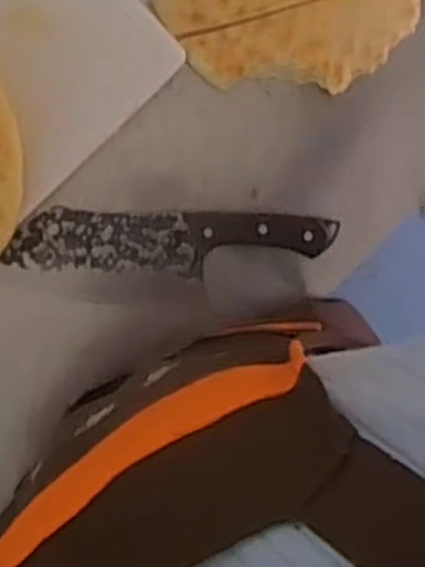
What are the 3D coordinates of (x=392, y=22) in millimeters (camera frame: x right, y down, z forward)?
(148, -215, 707)

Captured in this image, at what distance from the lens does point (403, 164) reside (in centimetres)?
74.9

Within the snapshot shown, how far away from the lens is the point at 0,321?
71.7cm

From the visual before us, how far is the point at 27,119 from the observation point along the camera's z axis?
655 millimetres

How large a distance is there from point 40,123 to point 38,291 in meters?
0.14

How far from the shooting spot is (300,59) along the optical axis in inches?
27.82

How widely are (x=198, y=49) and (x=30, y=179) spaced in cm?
17.2

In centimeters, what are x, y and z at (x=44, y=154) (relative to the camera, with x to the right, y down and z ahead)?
(-13.1, -10.1, 66.4)

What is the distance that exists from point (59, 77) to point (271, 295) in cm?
25.3

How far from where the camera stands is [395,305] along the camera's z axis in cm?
74.5

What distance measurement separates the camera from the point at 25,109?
654mm

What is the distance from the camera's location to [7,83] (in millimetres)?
648

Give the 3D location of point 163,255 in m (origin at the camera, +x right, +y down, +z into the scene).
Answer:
(-0.041, -0.023, 0.716)

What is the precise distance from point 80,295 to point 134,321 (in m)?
0.05

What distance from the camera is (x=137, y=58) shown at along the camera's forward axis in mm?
671

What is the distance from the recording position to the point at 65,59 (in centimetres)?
65.1

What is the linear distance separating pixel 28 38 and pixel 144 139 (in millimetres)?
130

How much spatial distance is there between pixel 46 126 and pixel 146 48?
0.10 metres
